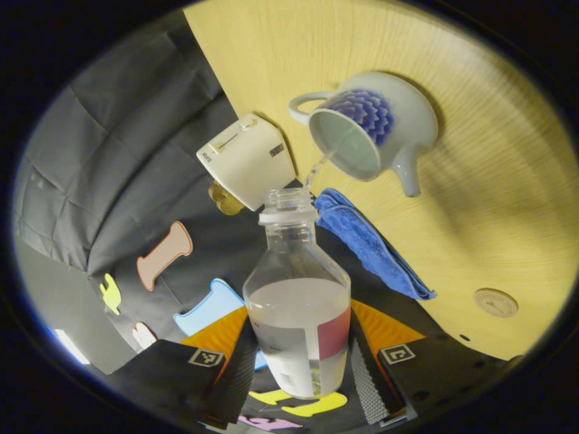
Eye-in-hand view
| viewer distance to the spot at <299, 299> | 0.08 m. |
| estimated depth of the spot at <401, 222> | 0.28 m. |
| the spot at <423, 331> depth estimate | 0.43 m. |
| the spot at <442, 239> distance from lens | 0.21 m. |
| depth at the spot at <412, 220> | 0.24 m. |
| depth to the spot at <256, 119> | 0.35 m. |
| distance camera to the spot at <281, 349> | 0.08 m. |
